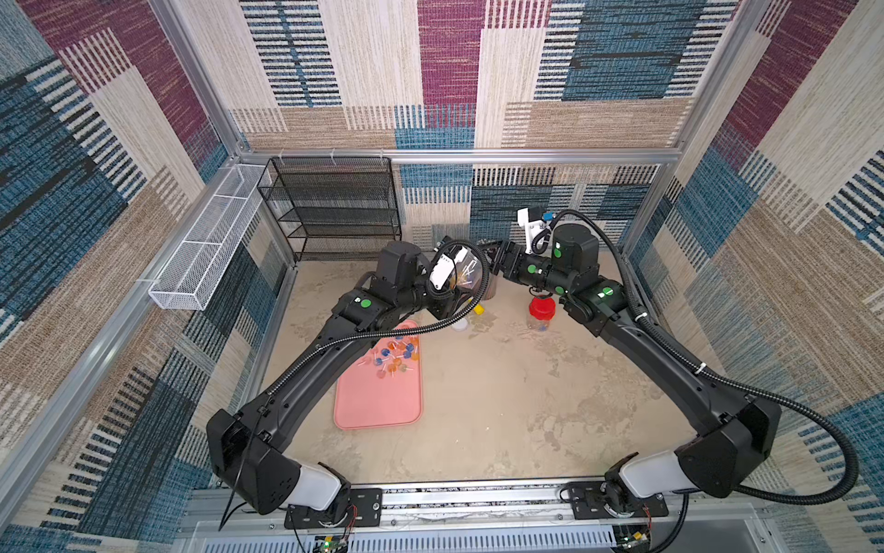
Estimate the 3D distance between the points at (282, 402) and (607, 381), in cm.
81.4
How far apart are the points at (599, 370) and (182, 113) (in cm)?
118.3
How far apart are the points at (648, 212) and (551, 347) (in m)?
0.553
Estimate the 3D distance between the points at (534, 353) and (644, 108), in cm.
69.9
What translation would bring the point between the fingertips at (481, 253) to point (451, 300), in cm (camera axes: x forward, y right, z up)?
-7.8, -6.2, -9.3
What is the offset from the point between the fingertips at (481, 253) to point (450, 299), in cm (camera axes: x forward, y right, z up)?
-8.0, -6.5, -9.2
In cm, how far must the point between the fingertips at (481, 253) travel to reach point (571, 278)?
21.7
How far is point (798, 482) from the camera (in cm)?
67.4
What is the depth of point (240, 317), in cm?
96.8
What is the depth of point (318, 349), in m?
0.476
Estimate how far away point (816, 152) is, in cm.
61.5
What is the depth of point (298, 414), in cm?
44.2
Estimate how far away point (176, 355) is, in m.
0.742
